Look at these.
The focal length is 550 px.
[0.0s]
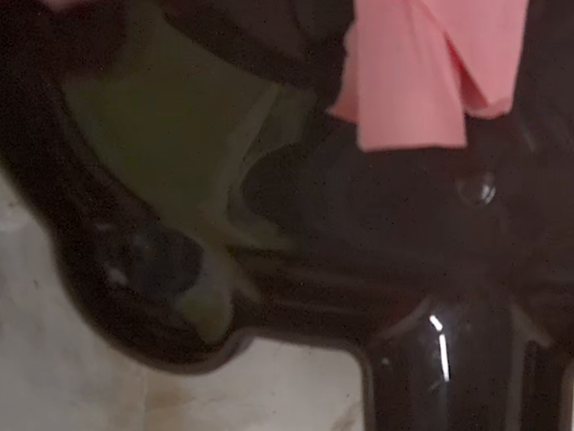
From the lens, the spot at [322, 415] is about 14.5 centimeters away.
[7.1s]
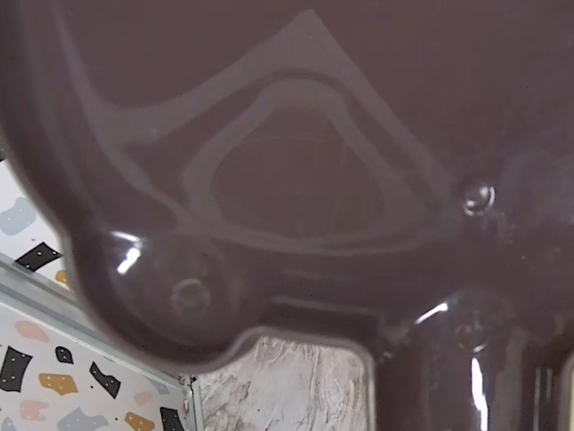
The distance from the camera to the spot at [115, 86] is 9.2 centimeters.
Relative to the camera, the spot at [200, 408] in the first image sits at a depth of 16.2 centimeters.
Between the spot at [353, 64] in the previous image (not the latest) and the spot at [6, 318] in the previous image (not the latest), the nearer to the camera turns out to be the spot at [353, 64] in the previous image (not the latest).
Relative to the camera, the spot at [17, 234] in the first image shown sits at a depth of 17.2 centimeters.
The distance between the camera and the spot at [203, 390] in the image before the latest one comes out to 16.0 centimeters.
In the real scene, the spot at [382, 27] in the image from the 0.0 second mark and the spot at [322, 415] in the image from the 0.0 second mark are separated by 10.4 centimeters, point to point.
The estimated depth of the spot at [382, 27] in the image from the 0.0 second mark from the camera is 6.8 centimeters.
